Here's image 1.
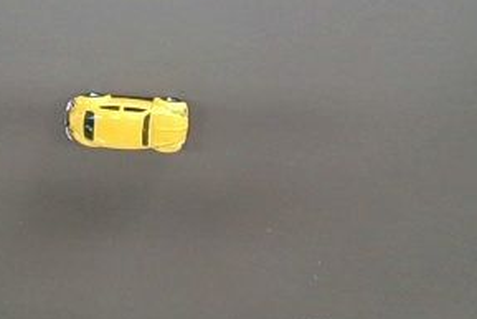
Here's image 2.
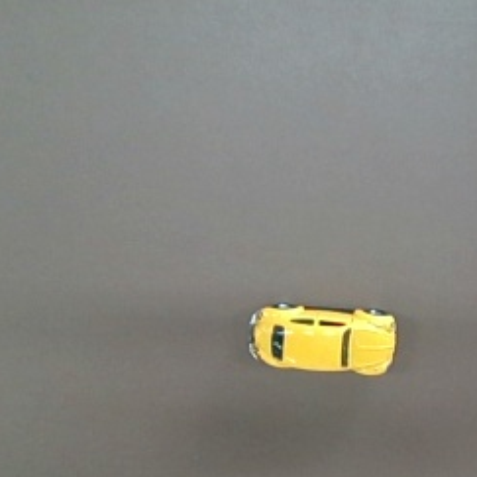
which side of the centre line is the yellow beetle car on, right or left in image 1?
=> left
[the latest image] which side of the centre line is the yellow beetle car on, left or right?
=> right
